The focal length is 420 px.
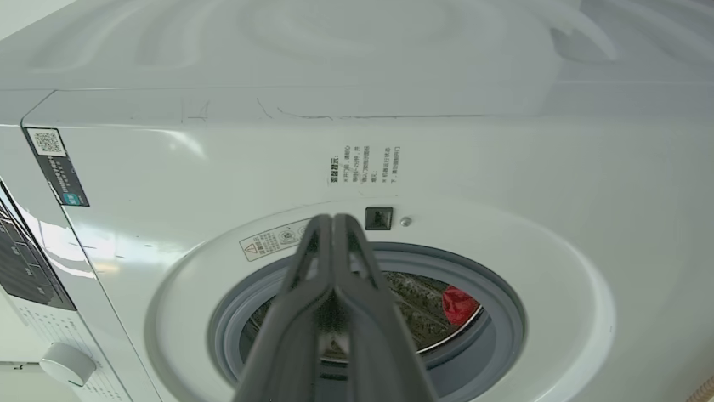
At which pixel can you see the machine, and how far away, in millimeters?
(552, 156), 297 millimeters

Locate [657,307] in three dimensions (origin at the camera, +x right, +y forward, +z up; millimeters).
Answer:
(283, 407, -100)

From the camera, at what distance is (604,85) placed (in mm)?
321

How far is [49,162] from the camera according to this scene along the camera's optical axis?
27.9 cm

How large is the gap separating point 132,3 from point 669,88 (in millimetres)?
556

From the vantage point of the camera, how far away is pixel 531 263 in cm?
39.2

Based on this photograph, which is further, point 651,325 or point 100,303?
point 651,325

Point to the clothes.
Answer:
(461, 304)

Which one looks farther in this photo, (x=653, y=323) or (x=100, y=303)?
(x=653, y=323)

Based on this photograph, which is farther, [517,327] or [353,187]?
[517,327]

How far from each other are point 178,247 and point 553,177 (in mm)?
291

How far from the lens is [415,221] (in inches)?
13.85

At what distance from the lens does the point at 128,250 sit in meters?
0.332

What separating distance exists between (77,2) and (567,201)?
0.595 metres

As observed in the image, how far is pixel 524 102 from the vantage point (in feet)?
0.966

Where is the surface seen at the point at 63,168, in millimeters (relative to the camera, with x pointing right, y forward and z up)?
(-209, 282, 23)

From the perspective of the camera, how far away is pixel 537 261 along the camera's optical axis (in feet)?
1.280

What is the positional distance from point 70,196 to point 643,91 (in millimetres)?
429

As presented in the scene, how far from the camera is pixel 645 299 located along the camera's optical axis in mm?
398
